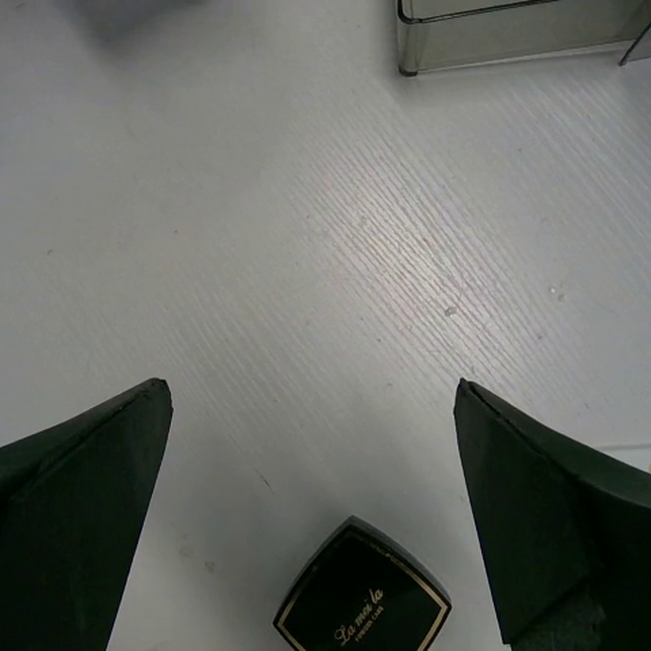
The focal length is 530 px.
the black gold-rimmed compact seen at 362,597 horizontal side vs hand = right
